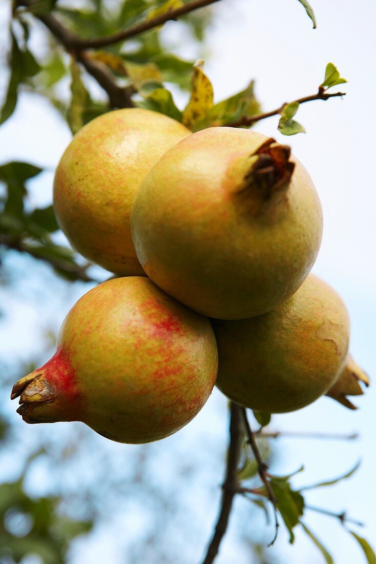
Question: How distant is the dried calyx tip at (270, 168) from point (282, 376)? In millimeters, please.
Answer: 116

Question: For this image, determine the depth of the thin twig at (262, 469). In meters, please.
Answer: 0.52

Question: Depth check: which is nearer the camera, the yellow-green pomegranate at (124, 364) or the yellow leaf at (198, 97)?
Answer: yellow-green pomegranate

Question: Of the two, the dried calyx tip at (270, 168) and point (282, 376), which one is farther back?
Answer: point (282, 376)

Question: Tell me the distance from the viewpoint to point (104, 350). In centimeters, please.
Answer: 39

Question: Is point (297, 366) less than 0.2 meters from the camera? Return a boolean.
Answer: False

